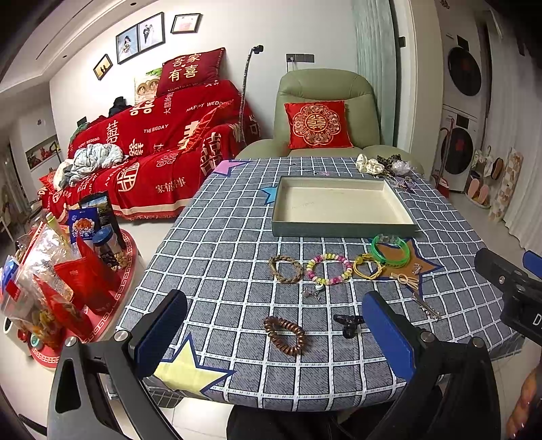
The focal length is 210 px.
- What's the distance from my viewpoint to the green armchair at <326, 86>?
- 122.0 cm
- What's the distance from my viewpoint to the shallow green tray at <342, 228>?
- 36.6 cm
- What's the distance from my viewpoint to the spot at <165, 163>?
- 121.2 cm
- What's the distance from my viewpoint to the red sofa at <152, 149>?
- 159.4 cm
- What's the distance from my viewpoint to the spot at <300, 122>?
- 120.5 cm
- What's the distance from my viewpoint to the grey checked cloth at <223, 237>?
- 40.2 cm
